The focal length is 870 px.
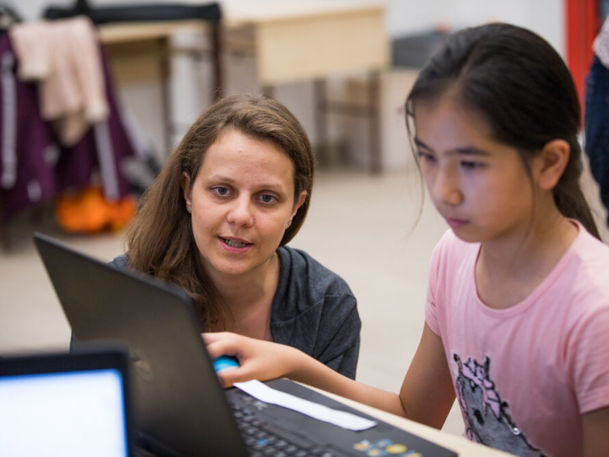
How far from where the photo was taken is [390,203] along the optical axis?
4.34m

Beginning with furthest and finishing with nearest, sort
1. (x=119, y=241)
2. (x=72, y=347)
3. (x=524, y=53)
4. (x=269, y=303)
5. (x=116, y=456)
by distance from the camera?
(x=119, y=241) > (x=269, y=303) > (x=72, y=347) > (x=524, y=53) > (x=116, y=456)

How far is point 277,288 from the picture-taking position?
1.39 metres

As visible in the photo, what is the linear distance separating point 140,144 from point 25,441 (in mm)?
4197

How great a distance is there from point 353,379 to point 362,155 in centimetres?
393

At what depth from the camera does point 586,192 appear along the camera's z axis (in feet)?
3.65

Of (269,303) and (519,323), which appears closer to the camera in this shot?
(519,323)

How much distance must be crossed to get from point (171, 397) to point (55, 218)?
3.62 meters

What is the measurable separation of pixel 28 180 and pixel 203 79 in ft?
5.01

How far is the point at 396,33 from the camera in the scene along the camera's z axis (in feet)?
18.0

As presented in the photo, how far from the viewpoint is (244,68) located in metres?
4.89

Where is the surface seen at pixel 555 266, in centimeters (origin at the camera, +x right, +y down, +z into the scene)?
(28, 4, 98)

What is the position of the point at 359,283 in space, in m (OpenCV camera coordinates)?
(0.21, 0.20, 3.25)

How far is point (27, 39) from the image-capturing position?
11.7ft

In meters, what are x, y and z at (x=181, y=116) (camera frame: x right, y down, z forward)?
(-0.71, -0.65, 4.99)

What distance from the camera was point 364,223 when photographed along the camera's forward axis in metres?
4.02

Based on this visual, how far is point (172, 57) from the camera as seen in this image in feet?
15.8

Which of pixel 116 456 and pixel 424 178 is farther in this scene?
pixel 424 178

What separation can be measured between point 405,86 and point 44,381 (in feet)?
14.5

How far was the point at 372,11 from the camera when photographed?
15.0 feet

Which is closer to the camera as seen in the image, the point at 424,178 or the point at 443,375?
the point at 424,178

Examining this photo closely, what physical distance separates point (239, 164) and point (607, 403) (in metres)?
0.60

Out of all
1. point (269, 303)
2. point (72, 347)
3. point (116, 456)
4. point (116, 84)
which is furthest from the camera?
point (116, 84)
